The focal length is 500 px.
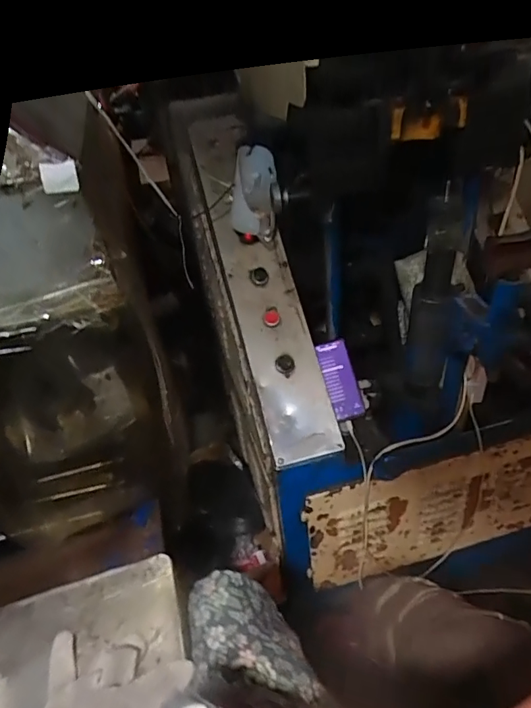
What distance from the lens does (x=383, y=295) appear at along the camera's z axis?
43.74 inches

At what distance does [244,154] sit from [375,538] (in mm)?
783

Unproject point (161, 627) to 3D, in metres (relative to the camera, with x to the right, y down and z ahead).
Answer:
(-0.108, 0.283, 0.513)

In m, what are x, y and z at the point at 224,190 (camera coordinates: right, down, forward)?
(-0.077, -0.307, 0.932)

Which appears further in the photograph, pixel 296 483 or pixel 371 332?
pixel 371 332

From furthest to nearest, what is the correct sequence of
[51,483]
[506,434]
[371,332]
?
[371,332]
[506,434]
[51,483]

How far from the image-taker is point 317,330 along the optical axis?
1.42 m

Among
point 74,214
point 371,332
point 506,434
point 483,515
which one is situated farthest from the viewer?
point 371,332

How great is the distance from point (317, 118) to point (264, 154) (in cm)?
17.0

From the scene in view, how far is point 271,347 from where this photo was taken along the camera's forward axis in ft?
2.99

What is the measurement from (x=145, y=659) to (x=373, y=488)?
54.3cm

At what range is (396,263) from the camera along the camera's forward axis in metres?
1.00

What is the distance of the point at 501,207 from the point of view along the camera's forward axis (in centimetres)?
102.9

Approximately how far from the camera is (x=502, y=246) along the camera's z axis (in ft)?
1.97

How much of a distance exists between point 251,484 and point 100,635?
64.1 centimetres

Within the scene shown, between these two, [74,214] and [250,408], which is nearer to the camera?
[74,214]

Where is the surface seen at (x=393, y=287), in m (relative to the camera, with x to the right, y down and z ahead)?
(0.279, -0.144, 1.077)

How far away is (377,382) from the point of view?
3.581 feet

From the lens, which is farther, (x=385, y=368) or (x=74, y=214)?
(x=385, y=368)

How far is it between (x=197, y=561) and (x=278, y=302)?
1.771 ft

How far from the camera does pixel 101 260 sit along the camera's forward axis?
1.629 feet

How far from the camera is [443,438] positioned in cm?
92.2

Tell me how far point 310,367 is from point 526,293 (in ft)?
1.27
